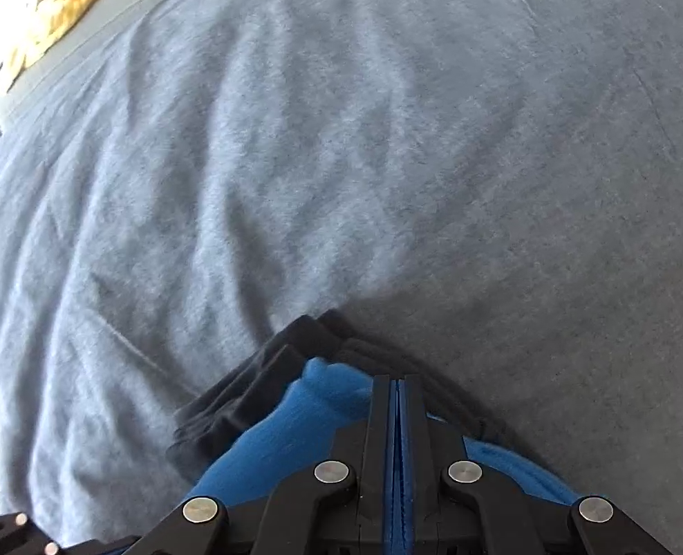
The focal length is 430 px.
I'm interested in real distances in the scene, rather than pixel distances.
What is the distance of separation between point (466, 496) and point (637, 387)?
16.2cm

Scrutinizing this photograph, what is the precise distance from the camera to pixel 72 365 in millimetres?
241

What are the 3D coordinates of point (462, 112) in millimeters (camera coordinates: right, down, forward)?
(66, -93, 221)

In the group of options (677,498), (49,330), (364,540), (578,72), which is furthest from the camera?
(49,330)

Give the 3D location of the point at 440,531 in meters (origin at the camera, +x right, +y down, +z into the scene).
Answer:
(0.016, 0.044, 0.063)

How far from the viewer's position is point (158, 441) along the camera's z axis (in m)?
0.221

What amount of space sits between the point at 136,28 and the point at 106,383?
306 millimetres

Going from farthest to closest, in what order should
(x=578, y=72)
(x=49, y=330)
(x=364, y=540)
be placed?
(x=49, y=330) → (x=578, y=72) → (x=364, y=540)

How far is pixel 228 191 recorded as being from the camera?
244 millimetres

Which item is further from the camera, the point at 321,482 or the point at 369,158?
the point at 369,158

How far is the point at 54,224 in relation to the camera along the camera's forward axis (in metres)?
0.278

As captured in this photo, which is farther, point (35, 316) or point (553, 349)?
point (35, 316)

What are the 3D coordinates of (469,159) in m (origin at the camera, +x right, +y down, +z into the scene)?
(0.067, -0.063, 0.215)

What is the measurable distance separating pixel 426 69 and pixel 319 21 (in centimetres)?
8.8

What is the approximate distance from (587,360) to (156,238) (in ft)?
0.822

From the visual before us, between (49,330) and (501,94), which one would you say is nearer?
(501,94)

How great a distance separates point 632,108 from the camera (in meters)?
0.197

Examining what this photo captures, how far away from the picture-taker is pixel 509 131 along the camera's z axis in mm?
213

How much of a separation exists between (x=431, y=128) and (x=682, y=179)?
151 mm

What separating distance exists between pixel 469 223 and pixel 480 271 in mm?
26

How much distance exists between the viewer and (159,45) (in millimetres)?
287

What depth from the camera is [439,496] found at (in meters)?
0.071

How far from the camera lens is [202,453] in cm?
18.2
